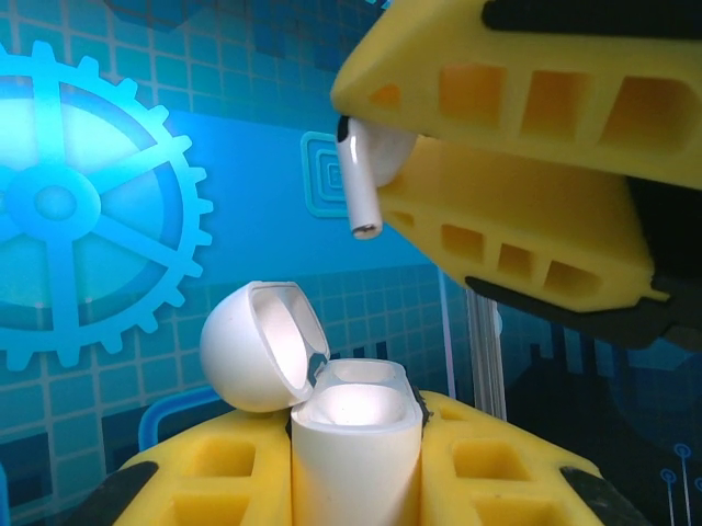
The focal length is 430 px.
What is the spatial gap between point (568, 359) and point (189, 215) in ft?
1.908

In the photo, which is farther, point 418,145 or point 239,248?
point 239,248

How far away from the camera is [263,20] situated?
1.744 feet

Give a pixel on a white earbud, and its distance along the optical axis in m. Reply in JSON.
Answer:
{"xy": [359, 181], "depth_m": 0.075}

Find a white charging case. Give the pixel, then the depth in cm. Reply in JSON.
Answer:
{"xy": [353, 460], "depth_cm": 6.0}

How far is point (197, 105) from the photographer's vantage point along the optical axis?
470 mm

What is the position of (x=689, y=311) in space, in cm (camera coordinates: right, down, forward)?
(5.9, 0.9, 7.4)

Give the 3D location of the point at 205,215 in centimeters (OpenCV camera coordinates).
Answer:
(-16.0, -5.2, 46.8)

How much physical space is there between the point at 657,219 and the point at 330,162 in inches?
20.82

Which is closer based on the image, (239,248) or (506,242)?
(506,242)

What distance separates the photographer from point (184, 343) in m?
0.443

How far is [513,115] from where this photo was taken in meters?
0.062

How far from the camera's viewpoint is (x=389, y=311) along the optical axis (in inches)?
24.97

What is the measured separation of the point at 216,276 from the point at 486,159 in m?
0.418

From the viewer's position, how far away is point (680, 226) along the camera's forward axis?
77mm

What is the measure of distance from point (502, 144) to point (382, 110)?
2.1cm

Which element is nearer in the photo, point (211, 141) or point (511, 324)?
point (211, 141)

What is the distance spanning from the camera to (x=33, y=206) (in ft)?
1.210

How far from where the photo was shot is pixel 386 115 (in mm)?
74
